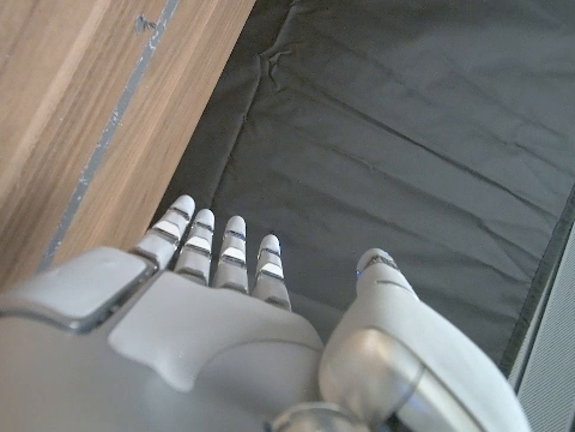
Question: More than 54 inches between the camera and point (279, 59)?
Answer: nope

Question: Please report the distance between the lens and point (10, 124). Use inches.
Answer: 5.8 inches

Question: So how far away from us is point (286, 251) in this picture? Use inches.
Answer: 21.9 inches

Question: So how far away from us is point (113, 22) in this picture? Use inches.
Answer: 7.8 inches

